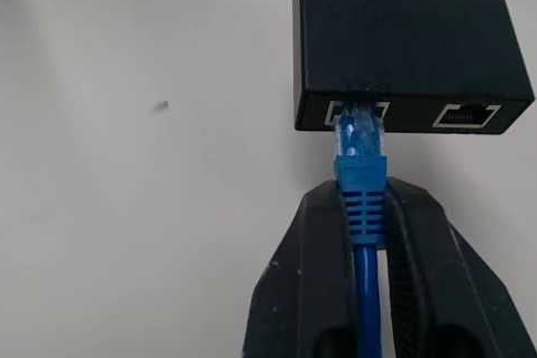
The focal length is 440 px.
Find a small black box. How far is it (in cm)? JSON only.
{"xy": [405, 39], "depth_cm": 10.5}
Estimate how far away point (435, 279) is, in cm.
6.4
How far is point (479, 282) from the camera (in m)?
0.07
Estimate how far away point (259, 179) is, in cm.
15.9
